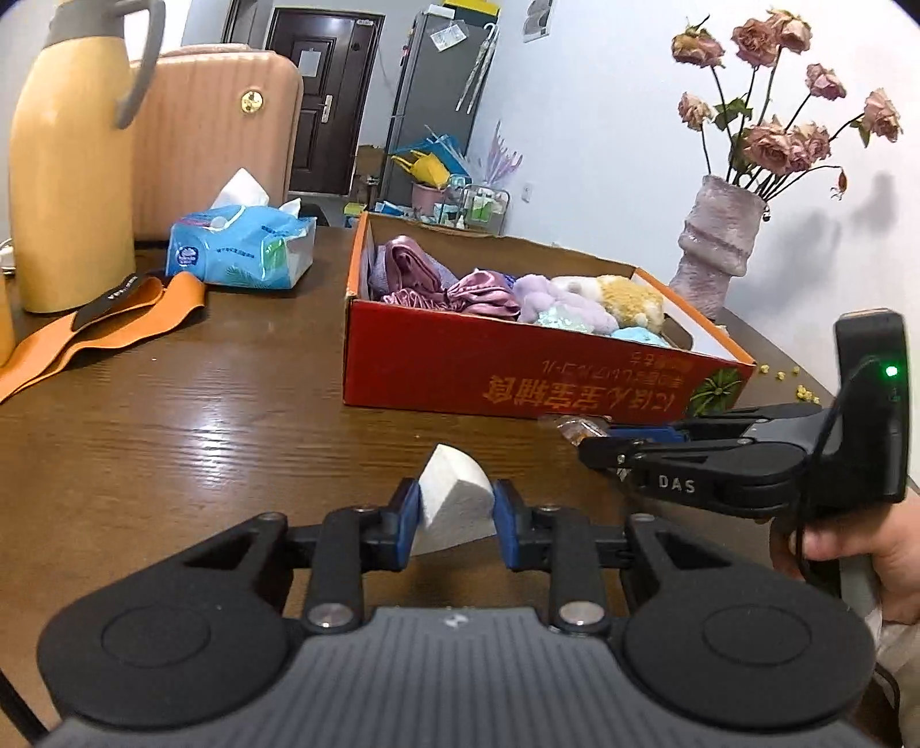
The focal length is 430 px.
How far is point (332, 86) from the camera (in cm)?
349.4
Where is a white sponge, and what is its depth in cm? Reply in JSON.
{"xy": [458, 499], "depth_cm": 14.0}
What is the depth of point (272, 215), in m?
0.349
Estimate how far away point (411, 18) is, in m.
3.195
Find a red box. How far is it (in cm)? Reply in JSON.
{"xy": [410, 359], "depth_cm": 24.3}
